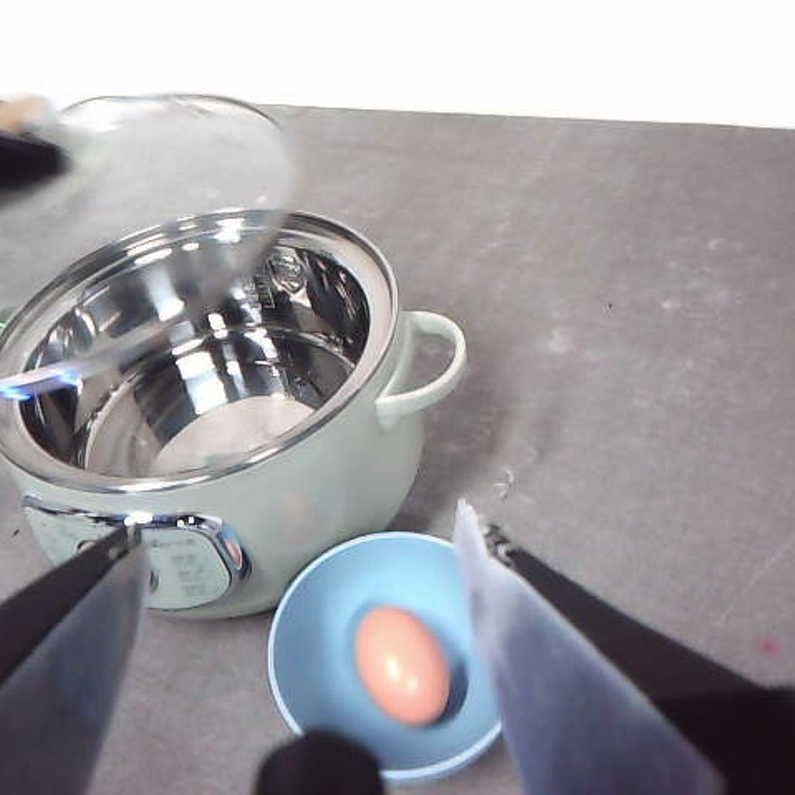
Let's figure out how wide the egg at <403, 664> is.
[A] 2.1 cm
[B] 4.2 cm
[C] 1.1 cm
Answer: B
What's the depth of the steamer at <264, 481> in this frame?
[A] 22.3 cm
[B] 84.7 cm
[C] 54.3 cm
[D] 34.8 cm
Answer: D
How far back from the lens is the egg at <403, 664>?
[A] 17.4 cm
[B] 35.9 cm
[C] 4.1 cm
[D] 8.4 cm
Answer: B
